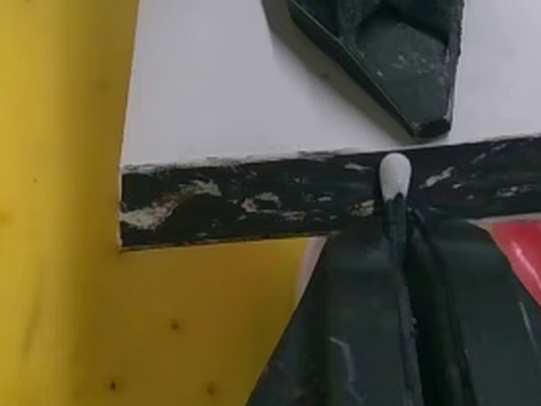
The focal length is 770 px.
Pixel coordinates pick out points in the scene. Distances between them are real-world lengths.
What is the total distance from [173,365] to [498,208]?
10.8cm

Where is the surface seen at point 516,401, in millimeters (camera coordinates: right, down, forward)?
(21, 16, 63)

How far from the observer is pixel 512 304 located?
7.2cm

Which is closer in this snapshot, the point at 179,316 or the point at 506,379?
the point at 506,379

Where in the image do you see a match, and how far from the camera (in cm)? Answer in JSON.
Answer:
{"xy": [394, 171], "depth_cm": 10.4}

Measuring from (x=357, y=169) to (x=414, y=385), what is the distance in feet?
0.15

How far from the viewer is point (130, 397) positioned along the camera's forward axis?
0.586 ft

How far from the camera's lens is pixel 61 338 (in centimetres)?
17.9

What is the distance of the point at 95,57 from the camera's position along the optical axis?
0.761ft

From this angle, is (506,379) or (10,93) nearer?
(506,379)

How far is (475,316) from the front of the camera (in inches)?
2.78

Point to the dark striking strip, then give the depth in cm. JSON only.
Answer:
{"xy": [530, 183], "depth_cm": 10.3}

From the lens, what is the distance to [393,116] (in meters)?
0.11

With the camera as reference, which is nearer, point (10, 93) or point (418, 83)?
point (418, 83)

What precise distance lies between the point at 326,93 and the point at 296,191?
0.051 ft

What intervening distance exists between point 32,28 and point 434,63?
155 millimetres

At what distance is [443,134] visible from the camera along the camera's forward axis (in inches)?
4.15

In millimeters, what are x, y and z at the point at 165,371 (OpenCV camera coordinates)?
(-24, 40, 186)

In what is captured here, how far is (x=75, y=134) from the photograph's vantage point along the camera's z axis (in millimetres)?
213
